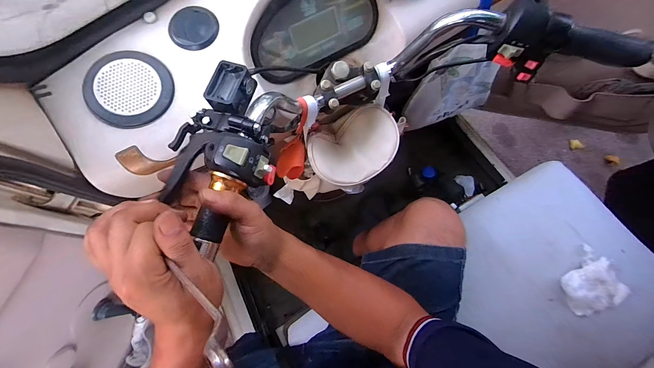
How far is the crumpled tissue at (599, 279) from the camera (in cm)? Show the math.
Endpoints: (582, 244), (621, 302)
Real size ≈ 14.5 cm
Size in the image = sqrt((621 - 582)^2 + (302 - 244)^2) = 70 px
Focal length ≈ 280 px
Distance = focal length * real size / size in the image = 280 * 14.5 / 70 = 58.0 cm
